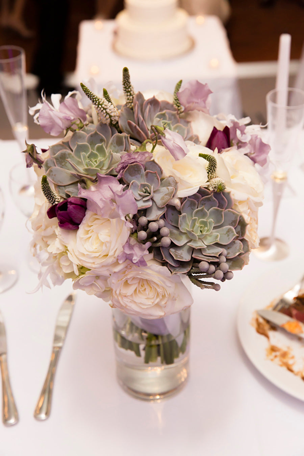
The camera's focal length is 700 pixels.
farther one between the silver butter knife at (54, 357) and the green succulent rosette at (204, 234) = the silver butter knife
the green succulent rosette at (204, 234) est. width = 0.10 metres
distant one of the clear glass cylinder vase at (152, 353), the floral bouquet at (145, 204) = the clear glass cylinder vase
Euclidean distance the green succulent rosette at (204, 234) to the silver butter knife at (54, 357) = 0.36 metres
